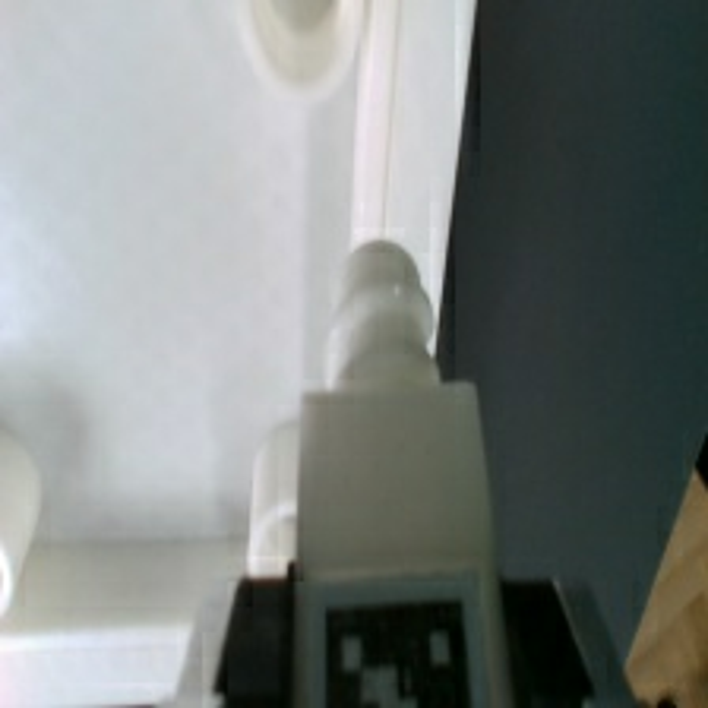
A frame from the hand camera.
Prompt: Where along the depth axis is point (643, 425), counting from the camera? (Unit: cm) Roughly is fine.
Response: Approximately 23 centimetres.

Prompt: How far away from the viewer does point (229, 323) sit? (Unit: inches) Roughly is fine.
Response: About 7 inches from the camera.

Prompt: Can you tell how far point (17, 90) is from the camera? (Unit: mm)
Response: Estimated at 149 millimetres.

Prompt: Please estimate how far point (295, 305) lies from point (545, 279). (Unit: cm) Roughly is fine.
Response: About 10 centimetres.

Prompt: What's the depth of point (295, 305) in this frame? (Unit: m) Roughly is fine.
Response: I'd say 0.18 metres.

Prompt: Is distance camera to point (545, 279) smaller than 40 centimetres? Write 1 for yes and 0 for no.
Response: 1

